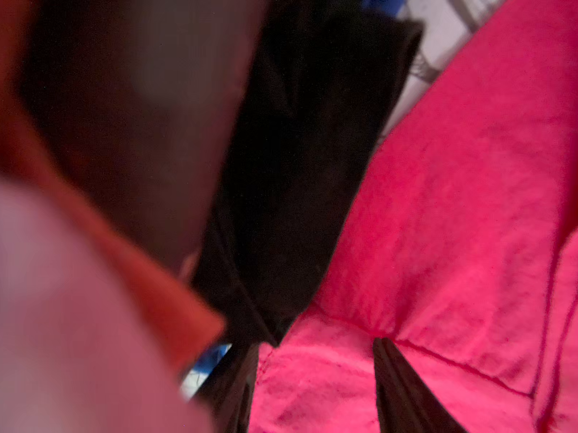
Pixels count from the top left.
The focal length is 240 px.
Q: Determine the axial distance between the fingertips and the crimson cloth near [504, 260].
A: 0.017 metres
Q: Before approaching the crimson cloth, how far must I move horizontally and vertically to be lined up?
A: right: 0.075 metres, up: 0.027 metres
